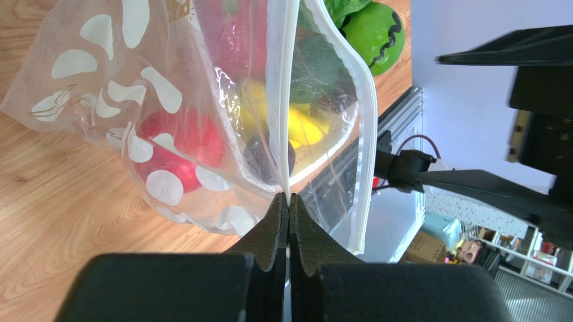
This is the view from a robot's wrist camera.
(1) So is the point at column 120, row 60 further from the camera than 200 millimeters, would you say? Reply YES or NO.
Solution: YES
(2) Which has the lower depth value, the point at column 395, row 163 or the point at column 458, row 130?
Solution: the point at column 395, row 163
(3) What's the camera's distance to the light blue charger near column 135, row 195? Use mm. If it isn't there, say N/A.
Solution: N/A
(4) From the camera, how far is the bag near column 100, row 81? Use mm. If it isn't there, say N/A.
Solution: 259 millimeters
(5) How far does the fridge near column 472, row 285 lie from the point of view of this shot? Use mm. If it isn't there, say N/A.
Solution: N/A
